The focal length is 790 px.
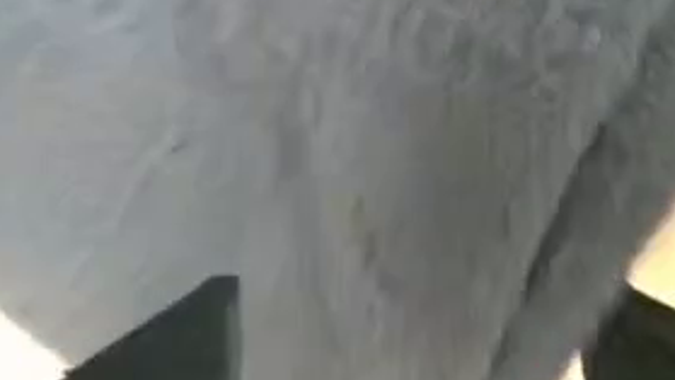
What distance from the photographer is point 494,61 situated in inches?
5.81

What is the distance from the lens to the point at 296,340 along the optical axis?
162mm

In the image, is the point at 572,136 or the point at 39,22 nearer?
the point at 572,136

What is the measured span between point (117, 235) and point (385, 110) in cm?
7.1

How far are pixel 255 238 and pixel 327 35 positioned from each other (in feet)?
0.15

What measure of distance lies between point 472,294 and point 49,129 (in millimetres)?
112

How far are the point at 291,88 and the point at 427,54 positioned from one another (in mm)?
32

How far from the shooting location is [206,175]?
177 millimetres

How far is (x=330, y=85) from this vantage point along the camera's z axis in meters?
0.17

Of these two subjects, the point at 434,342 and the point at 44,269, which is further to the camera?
the point at 44,269

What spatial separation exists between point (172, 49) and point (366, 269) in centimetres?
7.2

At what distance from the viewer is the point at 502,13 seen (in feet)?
0.49

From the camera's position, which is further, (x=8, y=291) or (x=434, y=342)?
(x=8, y=291)

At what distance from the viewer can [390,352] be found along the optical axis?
151 mm

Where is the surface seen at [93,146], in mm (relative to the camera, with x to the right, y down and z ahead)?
(-58, -10, 188)

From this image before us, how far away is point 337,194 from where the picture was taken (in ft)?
0.53

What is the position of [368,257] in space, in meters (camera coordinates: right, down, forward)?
(0.006, 0.013, 0.156)

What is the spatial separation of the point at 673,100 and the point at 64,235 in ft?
0.45

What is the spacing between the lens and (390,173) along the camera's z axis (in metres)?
0.16

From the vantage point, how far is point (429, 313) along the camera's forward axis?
147 mm

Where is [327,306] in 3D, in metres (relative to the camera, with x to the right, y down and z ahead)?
(-0.002, 0.024, 0.160)
